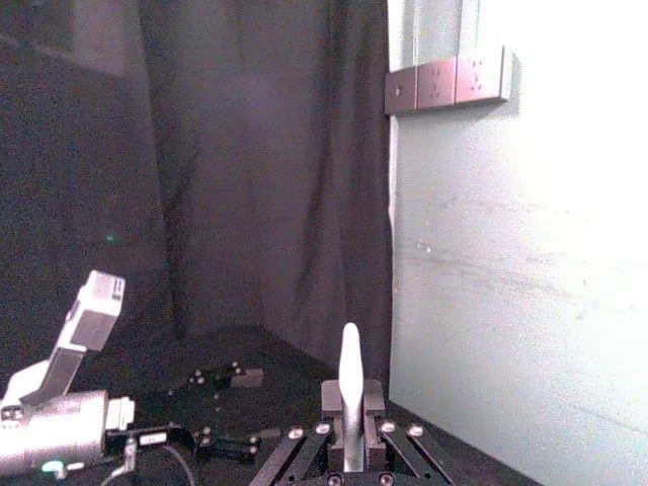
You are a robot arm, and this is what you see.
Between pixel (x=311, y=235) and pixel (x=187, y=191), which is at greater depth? pixel (x=311, y=235)
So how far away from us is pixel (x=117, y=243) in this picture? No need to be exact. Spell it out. seven hundred thirty-two millimetres
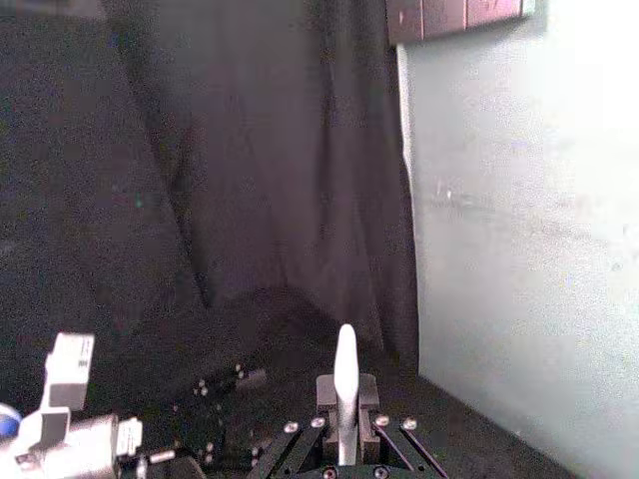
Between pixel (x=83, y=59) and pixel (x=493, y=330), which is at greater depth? pixel (x=493, y=330)
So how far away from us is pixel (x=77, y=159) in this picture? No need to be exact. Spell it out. six hundred sixty-two millimetres
